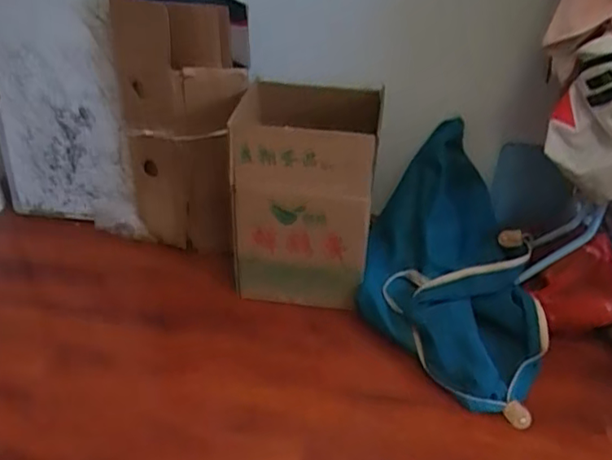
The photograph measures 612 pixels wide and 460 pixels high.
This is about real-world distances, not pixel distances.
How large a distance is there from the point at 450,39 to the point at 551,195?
1.450 ft

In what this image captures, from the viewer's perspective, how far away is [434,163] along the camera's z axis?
4.987 ft

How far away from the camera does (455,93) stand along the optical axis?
1.466 m

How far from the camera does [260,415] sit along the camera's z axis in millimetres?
1228

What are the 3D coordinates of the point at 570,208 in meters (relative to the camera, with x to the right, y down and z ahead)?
(0.625, -0.050, 1.439)

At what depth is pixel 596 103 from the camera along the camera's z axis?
1.186m

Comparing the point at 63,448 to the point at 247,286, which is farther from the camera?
the point at 247,286

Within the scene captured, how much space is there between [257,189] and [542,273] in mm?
679

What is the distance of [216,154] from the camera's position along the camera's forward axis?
1419 mm

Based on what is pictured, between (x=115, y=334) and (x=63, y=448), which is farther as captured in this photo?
(x=115, y=334)

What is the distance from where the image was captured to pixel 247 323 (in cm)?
143.2

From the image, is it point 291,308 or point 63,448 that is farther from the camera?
point 291,308

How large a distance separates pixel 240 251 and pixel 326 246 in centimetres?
20.8

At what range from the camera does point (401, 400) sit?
1.282m

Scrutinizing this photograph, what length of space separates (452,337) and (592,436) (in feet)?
1.110

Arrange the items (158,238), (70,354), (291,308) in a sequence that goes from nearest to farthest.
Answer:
(70,354)
(291,308)
(158,238)

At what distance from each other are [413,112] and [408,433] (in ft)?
2.442

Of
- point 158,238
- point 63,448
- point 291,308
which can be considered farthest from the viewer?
point 158,238

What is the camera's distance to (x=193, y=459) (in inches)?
45.10

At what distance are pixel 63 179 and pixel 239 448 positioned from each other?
98.3cm

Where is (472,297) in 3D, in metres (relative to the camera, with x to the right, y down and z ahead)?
(0.379, 0.154, 1.391)

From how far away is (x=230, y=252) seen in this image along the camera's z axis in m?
1.478

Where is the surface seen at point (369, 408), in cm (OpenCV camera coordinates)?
(13.0, 36.6, 126.0)
